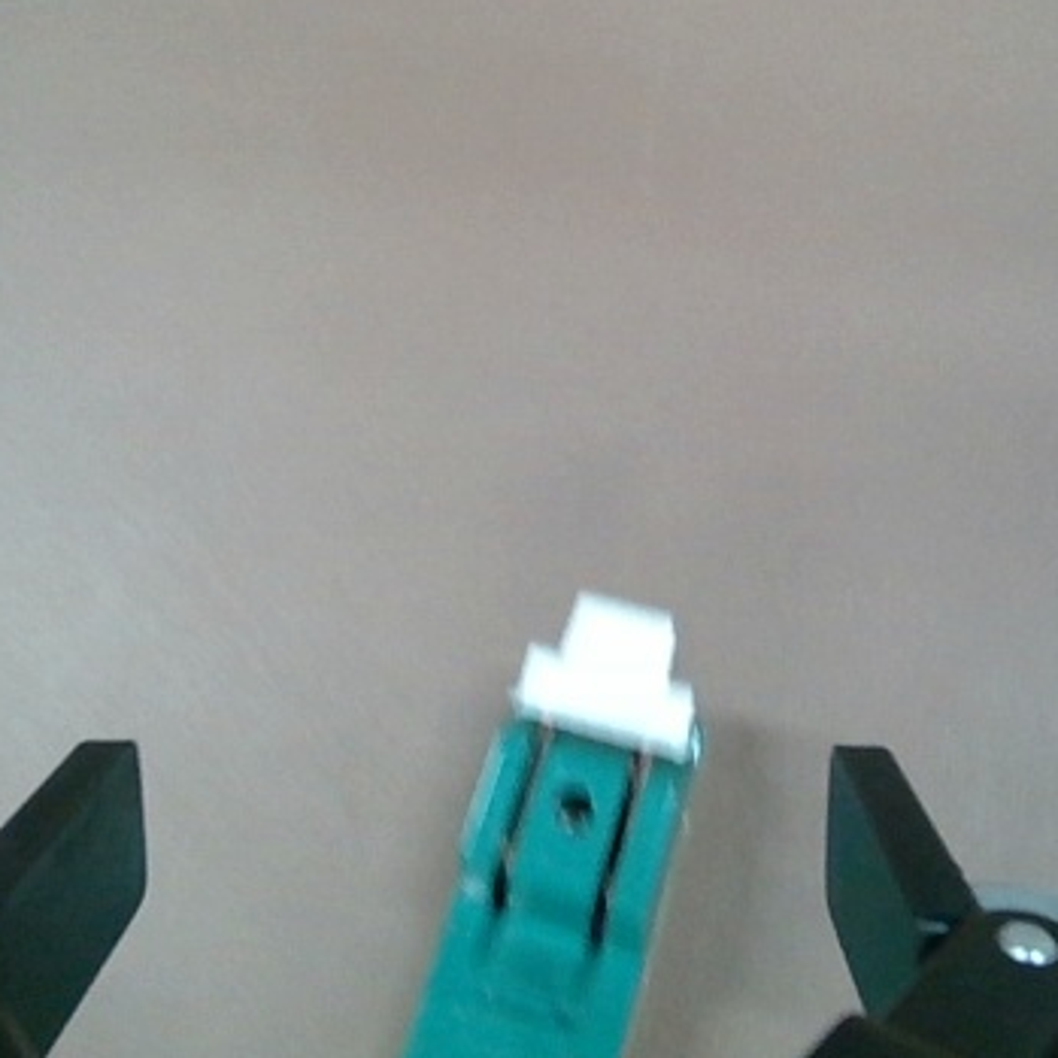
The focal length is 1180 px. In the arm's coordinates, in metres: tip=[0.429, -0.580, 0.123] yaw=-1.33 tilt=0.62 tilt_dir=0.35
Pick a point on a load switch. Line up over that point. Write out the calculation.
Load switch: pixel (574, 886)
Spot straight below the gripper: (545, 885)
Offset right in the picture ~ 0.006 m
Offset up in the picture ~ 0.000 m
Picture right, in the arm's axes = (cos(yaw), sin(yaw)) = (cos(-1.33), sin(-1.33)) = (0.238, -0.971)
Picture up, in the arm's axes = (-sin(yaw), cos(yaw)) = (0.971, 0.238)
Move = offset right * picture right + offset up * picture up = 0.006 * (0.238, -0.971) + 0.000 * (0.971, 0.238) = (0.001, -0.006) m
New position = tip + move = (0.429, -0.580) + (0.001, -0.006) = (0.430, -0.586) m
Length of the move = sqrt(0.001**2 + (-0.006)**2) = 0.006 m
Lined up to begin with (within 0.02 m)? 0.006 < 0.02, so yes
